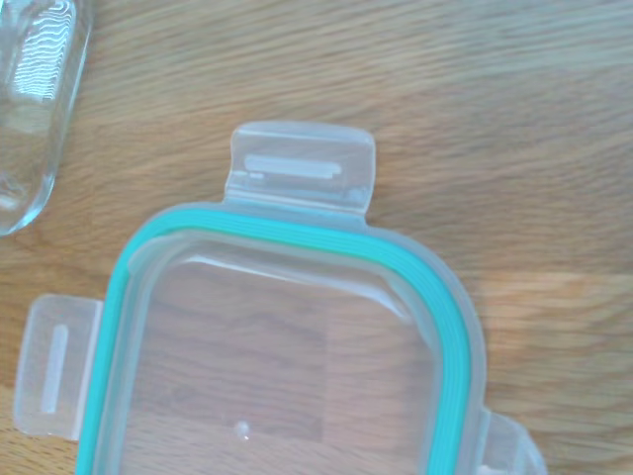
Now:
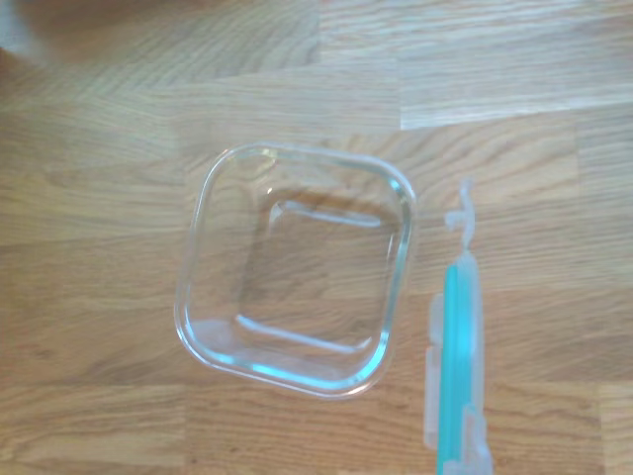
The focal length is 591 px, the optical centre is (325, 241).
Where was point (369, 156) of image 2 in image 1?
out of view
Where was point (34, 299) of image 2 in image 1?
out of view
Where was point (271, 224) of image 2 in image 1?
out of view
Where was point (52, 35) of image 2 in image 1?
out of view
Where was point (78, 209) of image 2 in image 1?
out of view
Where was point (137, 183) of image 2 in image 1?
out of view
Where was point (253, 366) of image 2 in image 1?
out of view
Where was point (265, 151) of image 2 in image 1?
out of view
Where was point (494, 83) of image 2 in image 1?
out of view
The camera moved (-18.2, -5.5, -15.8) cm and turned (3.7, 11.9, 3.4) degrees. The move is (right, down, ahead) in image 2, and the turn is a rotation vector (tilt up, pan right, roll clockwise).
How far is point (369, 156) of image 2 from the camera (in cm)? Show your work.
Same point in image 1: out of view, so can't triangulate
Depth by eye: about 37.5 cm
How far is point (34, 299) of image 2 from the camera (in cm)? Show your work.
Same point in image 1: out of view, so can't triangulate
Depth by eye: about 42.9 cm
